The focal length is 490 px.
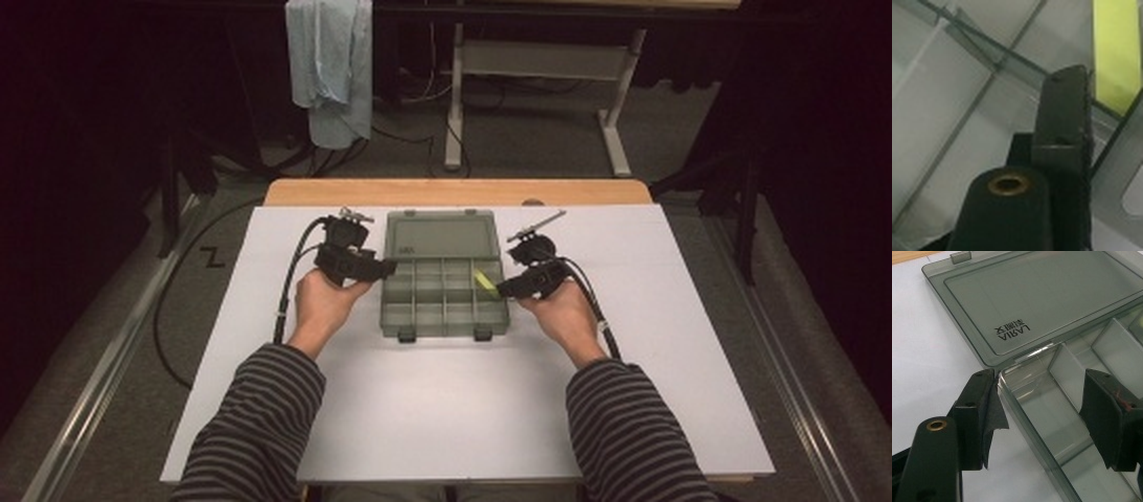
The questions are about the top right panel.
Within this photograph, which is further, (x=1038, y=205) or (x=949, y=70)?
(x=949, y=70)

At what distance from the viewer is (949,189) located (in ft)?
0.497

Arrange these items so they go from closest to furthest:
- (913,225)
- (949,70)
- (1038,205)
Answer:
(1038,205) → (949,70) → (913,225)

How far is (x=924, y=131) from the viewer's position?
13.8 centimetres

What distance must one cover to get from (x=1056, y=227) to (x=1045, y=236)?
0.056ft

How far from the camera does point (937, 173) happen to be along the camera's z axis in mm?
153

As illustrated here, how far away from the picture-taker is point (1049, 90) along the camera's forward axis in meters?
0.090

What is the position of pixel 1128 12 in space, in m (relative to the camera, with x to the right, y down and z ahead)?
(0.032, -0.032, 0.134)

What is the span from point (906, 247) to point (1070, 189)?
89mm

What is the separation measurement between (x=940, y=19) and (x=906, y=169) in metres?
0.047

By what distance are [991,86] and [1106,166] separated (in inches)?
2.59

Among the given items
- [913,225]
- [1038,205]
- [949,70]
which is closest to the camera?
[1038,205]

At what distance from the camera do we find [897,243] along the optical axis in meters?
0.152

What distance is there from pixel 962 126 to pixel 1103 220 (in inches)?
2.47

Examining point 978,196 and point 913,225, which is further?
point 913,225

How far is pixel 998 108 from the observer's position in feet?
0.497

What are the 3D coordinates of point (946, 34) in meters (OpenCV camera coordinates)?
(-0.016, -0.022, 0.119)

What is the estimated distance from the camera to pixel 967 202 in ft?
0.227

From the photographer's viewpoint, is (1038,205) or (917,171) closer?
(1038,205)

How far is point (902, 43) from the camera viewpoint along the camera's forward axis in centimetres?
16.5

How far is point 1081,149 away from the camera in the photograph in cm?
7.6

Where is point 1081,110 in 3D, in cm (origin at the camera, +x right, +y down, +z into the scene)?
(1.1, -0.3, 8.3)
